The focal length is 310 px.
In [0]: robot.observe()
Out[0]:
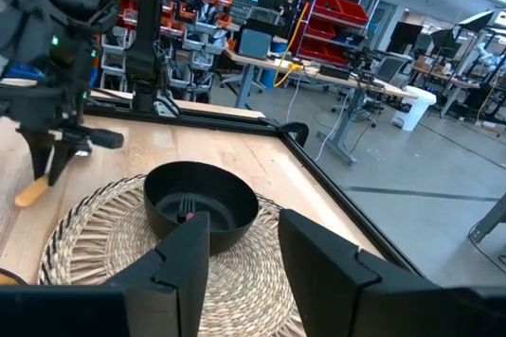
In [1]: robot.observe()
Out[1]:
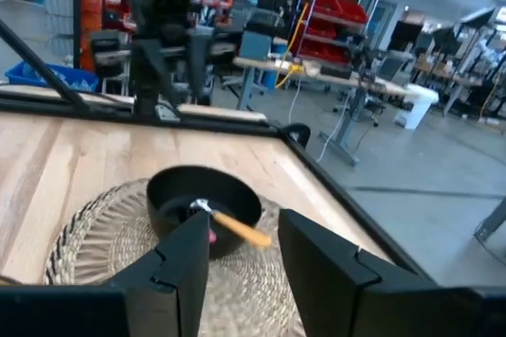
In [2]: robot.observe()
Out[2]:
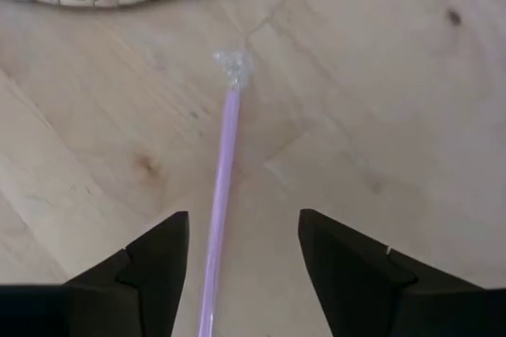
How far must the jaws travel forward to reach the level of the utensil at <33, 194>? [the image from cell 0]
approximately 28.3 centimeters
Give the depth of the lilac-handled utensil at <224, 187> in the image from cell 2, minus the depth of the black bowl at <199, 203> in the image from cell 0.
-35.4 centimeters
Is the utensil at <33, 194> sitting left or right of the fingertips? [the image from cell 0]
left
